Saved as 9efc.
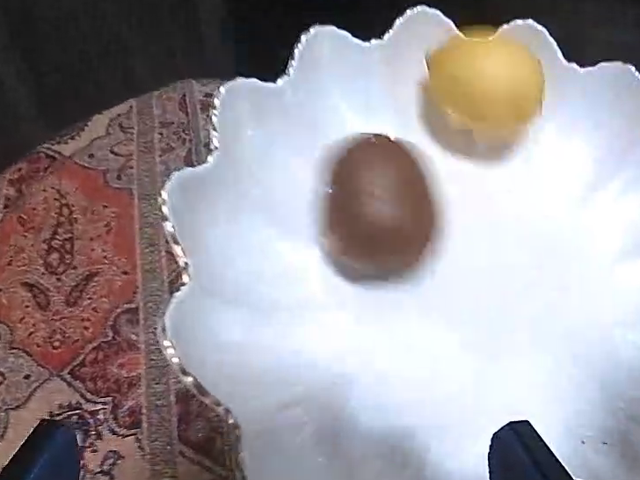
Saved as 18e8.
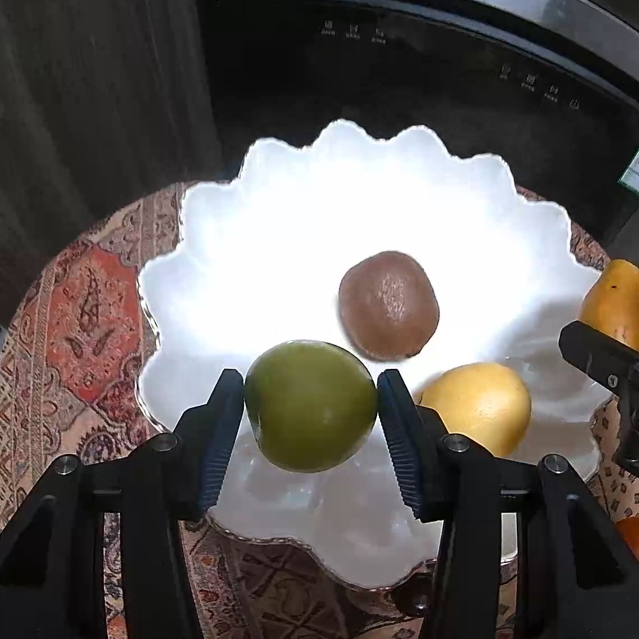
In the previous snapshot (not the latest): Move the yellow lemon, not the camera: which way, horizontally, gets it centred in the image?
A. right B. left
B.
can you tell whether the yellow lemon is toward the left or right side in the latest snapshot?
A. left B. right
B.
